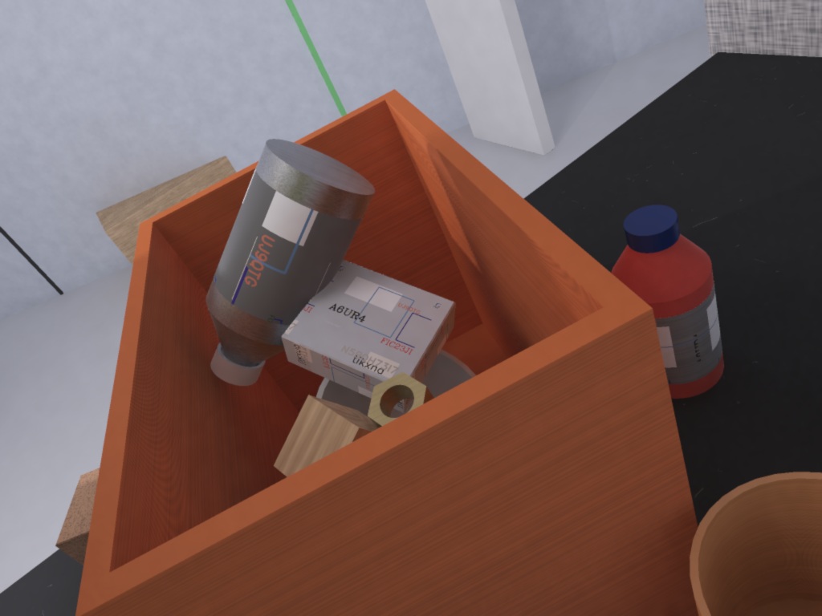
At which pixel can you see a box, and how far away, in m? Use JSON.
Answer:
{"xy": [369, 330], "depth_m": 0.332}

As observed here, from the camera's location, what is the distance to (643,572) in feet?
0.905

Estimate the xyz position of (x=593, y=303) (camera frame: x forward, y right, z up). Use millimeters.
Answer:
(210, 61, 1)

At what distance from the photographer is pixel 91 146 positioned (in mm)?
2878

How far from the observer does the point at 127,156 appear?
115.03 inches

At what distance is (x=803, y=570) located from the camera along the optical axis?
291mm

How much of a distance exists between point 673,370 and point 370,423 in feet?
0.728

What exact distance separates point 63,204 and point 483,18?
7.136 feet

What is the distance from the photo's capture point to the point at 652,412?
0.720 feet

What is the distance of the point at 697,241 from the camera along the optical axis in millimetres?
531

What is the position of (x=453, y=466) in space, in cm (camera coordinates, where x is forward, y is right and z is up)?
(20.4, 1.4, -5.2)

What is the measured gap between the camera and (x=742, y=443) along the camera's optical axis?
15.12 inches

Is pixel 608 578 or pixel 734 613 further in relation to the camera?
pixel 734 613

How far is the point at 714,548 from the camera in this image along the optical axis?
259 mm

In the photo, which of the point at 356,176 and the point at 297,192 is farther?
the point at 356,176

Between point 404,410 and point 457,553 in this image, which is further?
point 404,410

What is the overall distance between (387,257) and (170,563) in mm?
327

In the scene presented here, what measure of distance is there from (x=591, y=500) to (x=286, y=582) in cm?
11.5
